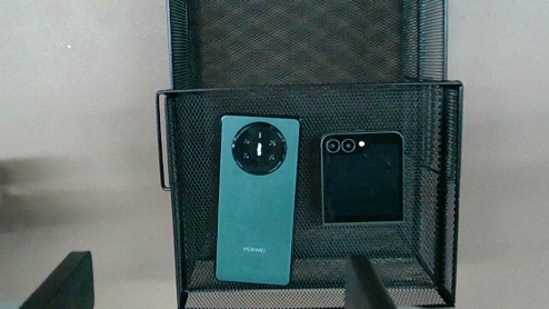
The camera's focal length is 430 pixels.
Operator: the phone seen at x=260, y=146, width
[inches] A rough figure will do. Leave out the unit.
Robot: 3
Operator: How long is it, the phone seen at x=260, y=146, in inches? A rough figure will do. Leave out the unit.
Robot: 6
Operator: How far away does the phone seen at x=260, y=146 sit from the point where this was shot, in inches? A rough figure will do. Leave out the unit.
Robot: 15
